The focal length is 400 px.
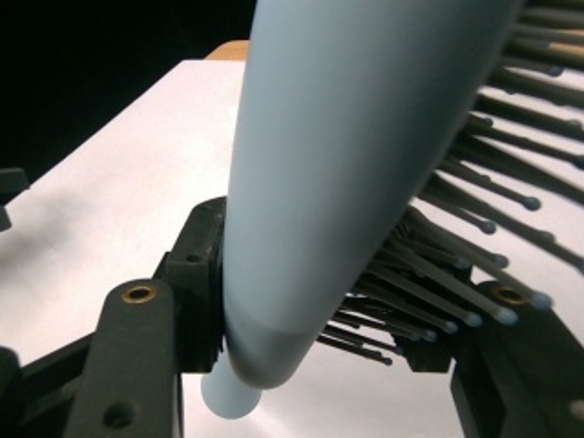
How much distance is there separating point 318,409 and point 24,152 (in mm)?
1117

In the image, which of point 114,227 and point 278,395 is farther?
point 114,227

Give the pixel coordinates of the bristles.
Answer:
[469,247]

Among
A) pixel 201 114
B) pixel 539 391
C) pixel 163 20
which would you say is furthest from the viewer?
pixel 163 20

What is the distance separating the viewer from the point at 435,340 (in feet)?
0.26

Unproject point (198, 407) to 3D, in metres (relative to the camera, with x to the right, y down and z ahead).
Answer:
(-0.059, 0.118, 0.243)

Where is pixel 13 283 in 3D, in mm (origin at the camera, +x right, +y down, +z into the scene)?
(-289, 67, 393)

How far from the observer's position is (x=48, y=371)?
2.35 inches

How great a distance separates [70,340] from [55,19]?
1.06 metres

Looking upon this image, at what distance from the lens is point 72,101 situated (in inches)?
43.50

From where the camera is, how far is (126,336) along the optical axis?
2.32 inches

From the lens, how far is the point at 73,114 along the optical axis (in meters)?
1.11

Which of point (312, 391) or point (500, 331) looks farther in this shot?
point (312, 391)

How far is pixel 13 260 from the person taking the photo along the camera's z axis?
422 millimetres

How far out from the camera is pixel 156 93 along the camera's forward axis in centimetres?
60.6

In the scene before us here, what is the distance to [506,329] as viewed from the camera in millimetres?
65

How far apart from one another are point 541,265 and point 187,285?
9.20 inches

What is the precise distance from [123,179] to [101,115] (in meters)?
0.87
